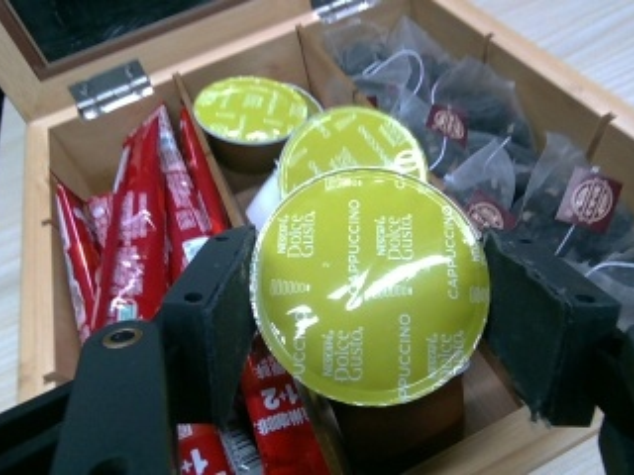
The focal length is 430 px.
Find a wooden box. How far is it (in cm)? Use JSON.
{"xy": [258, 36], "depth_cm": 23.2}
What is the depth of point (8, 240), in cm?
27.8
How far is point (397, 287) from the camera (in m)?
0.084
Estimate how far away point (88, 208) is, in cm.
18.1
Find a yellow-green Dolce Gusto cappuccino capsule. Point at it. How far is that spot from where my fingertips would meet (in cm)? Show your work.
Where the fingertips would meet: pixel (369, 266), depth ≈ 11.4 cm
Yellow-green Dolce Gusto cappuccino capsule: pixel (371, 282), depth ≈ 8.4 cm
Forward = object depth - fingertip depth = 8.4 - 11.4 = -3.0 cm
Right of the fingertips ≈ -0.2 cm
Down from the fingertips ≈ 0.1 cm
Distance = sqrt(forward^2 + right^2 + down^2) = sqrt((-3.0)^2 + (-0.2)^2 + 0.1^2) = 3.0 cm
